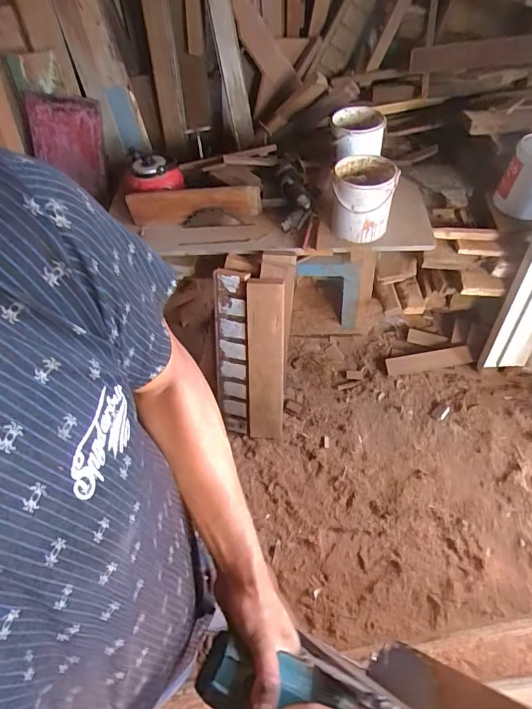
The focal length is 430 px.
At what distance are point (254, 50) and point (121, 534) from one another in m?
2.003

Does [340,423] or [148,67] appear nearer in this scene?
[340,423]

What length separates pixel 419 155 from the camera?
1.712 meters

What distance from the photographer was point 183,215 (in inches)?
58.78

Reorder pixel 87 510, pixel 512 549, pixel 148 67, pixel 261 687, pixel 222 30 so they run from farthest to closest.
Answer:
pixel 148 67 > pixel 222 30 > pixel 512 549 > pixel 261 687 > pixel 87 510

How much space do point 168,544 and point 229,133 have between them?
1.736m

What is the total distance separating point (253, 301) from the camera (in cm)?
133.2

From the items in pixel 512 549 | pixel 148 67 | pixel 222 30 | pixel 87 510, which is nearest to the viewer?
pixel 87 510

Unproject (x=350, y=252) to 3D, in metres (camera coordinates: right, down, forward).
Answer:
(0.272, -0.331, 1.401)

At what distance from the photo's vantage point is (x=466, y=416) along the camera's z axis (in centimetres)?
161.4

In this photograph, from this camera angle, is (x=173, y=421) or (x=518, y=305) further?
(x=518, y=305)

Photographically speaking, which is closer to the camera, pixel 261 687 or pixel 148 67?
pixel 261 687

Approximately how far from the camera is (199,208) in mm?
1492

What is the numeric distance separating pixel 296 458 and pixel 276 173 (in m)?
1.033

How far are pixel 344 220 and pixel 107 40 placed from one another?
1.281m

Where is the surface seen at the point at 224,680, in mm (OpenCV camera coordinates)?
(-39, 303, 403)

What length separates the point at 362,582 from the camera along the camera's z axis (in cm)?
134.1

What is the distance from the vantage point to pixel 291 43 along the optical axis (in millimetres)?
1965

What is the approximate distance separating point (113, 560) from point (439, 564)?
1.344 meters

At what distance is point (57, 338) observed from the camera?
0.770 ft

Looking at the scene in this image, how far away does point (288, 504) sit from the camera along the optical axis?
1.450 m

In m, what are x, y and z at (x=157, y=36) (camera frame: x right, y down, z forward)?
(-0.432, -1.263, 1.721)

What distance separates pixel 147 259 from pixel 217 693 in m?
0.398
